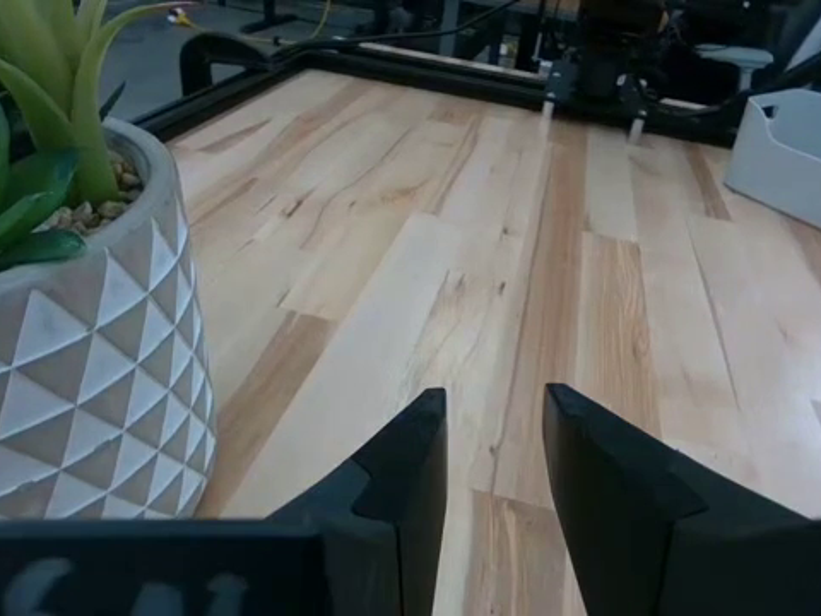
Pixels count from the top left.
Does the patterned white pot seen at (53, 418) appear on the left or right relative to the tool tip? -> Left.
Report the depth value at the patterned white pot. -> Approximately 13.1 cm.
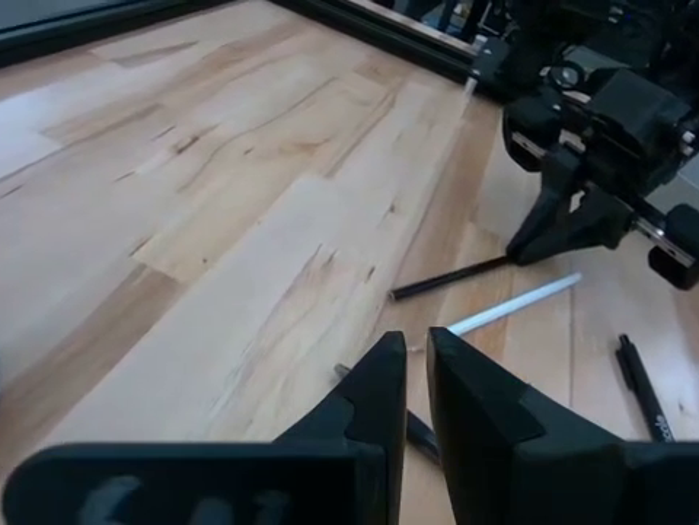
Does the black pen seen at (629, 359) appear on the left or right relative to the tool tip? -> Right.
Report the depth value at the black pen seen at (629, 359). -> Approximately 30.7 cm.
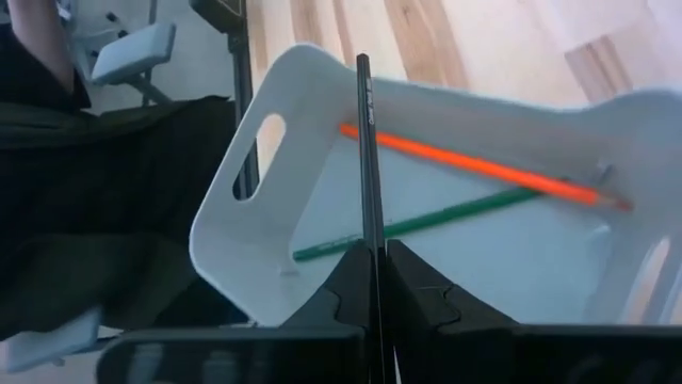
Does the green pencil appear on the left or right relative to the tool tip? -> Right.
Report the depth value at the green pencil. -> Approximately 19.4 cm.
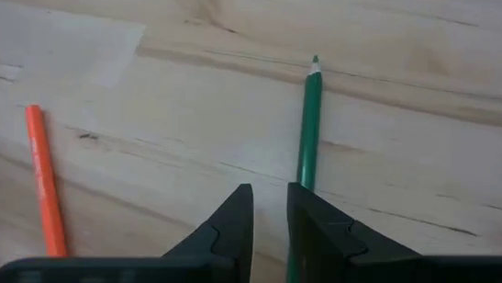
Does the green pencil seen at (312, 91) appear on the left or right relative to the tool tip? -> Right.
Report the depth value at the green pencil seen at (312, 91). -> Approximately 13.5 cm.
